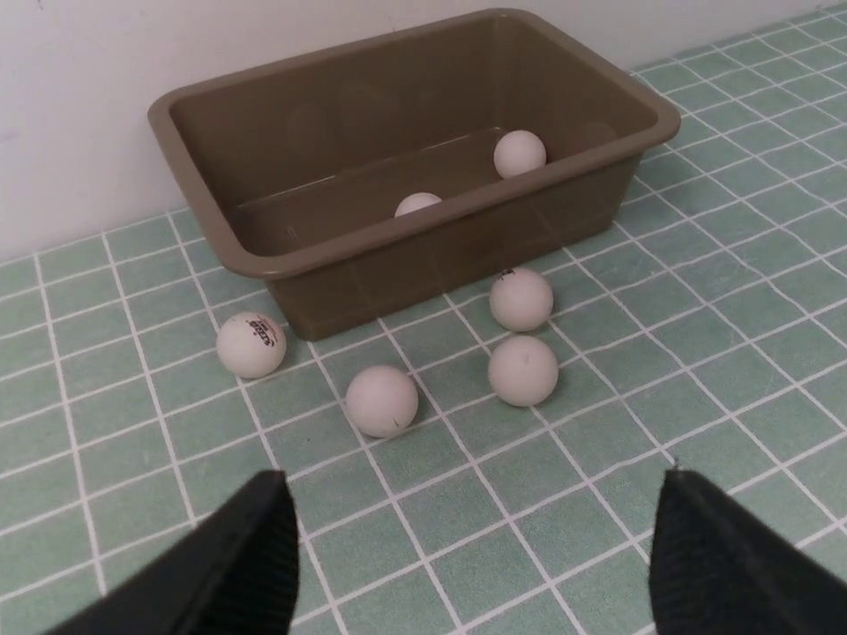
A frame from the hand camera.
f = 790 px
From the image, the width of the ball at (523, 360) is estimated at 3.9 cm.
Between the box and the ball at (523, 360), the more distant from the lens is the box.
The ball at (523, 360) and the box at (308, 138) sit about 28.7 cm from each other.
